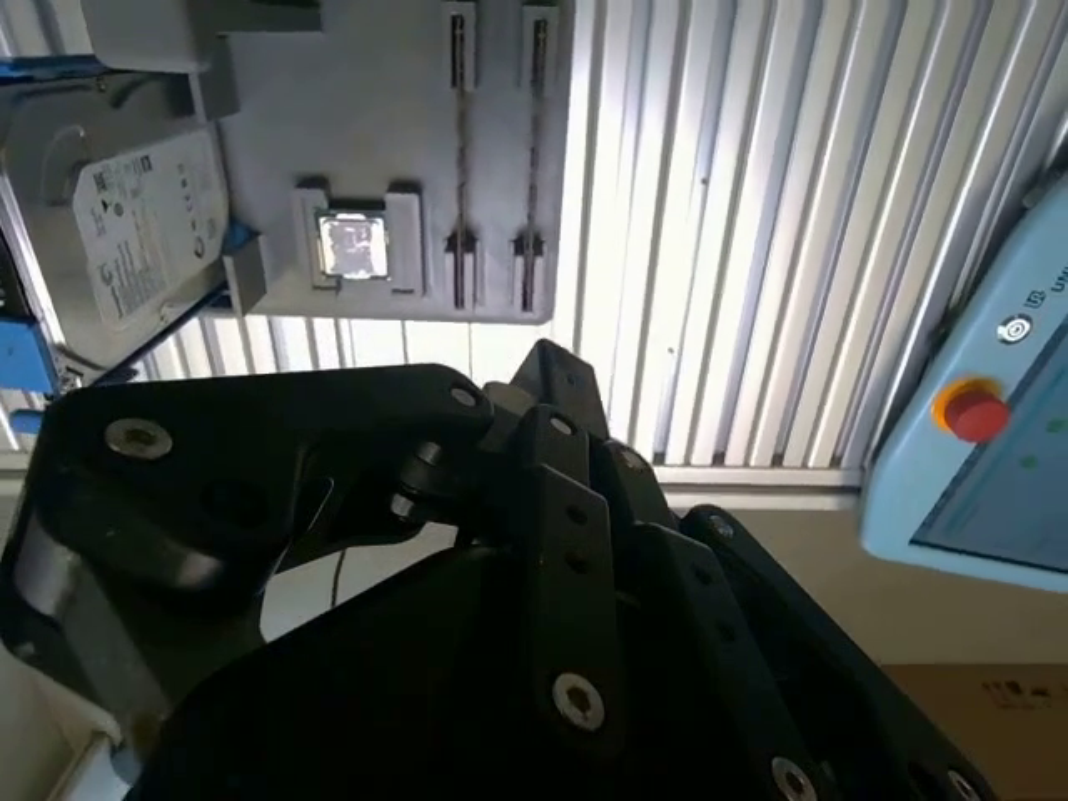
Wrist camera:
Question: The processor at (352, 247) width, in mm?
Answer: 35 mm

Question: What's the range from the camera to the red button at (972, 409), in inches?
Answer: 14.0 in

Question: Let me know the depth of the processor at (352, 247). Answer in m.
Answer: 0.341 m

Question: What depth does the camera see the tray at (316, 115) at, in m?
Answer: 0.319 m

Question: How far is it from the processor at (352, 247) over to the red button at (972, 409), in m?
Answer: 0.343 m

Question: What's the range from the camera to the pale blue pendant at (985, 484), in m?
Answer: 0.407 m

